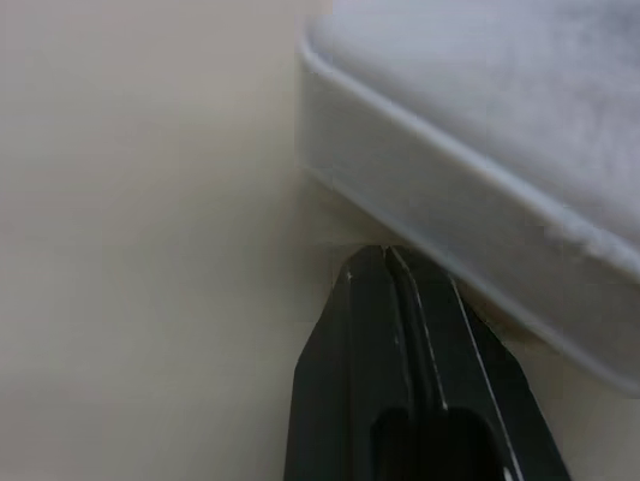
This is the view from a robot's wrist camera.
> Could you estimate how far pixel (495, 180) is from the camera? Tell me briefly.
The distance between the lens and pixel (495, 180) is 0.06 m.
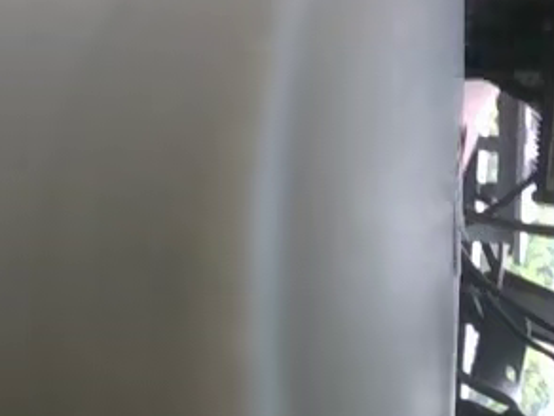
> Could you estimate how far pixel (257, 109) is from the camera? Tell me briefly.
The distance between the lens and pixel (257, 109) is 0.06 m.
